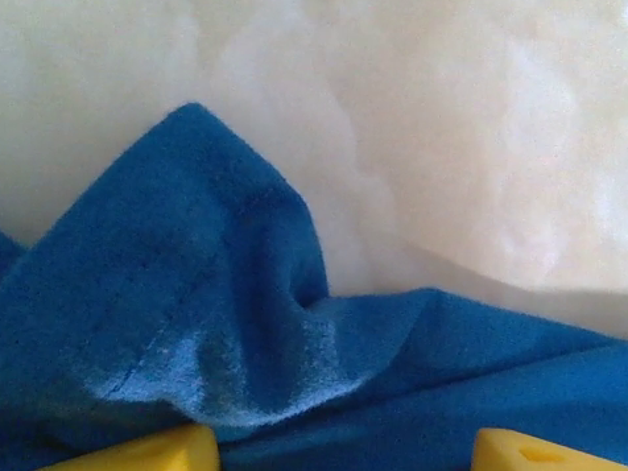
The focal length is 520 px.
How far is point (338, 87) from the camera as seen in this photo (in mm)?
94

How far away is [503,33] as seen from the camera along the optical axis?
10.3 cm

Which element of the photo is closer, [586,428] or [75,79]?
[75,79]

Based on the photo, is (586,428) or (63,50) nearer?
(63,50)

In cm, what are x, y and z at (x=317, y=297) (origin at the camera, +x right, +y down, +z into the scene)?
(0.1, 1.1, 9.5)

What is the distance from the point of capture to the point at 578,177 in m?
0.117

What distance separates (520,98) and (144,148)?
0.247ft

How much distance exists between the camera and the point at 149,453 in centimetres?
7.8

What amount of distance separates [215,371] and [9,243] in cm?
3.6

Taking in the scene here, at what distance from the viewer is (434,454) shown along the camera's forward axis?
3.89 inches

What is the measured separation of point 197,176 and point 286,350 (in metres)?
0.031

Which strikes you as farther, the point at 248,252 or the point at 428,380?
the point at 428,380

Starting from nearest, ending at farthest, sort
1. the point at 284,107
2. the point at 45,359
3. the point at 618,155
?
1. the point at 45,359
2. the point at 284,107
3. the point at 618,155

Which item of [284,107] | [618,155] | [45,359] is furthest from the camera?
[618,155]

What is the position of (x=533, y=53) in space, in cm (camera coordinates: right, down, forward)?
(4.5, -3.8, 10.7)

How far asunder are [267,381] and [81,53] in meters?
0.057

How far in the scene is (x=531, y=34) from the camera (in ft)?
0.347

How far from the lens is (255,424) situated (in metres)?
0.084

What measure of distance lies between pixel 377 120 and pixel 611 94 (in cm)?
6.0

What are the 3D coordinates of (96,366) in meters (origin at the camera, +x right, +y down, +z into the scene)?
(-0.030, 0.018, 0.072)

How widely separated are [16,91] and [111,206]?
21mm

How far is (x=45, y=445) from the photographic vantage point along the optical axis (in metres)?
0.077

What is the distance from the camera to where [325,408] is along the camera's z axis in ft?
0.316
